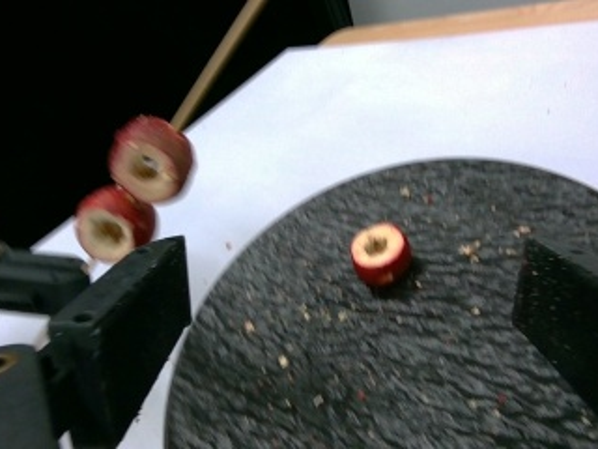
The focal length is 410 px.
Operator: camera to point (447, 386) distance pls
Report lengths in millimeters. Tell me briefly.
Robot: Along the camera's viewing axis, point (447, 386) is 149 mm out.
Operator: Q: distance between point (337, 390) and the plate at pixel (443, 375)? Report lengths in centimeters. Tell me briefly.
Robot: The segment joining point (337, 390) and the plate at pixel (443, 375) has a length of 4.4 cm.
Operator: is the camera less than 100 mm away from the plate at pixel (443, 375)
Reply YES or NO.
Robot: NO.
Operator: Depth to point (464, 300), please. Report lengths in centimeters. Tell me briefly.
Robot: Point (464, 300) sits 17.0 cm from the camera.
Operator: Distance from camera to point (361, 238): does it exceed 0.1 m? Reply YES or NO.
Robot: YES.
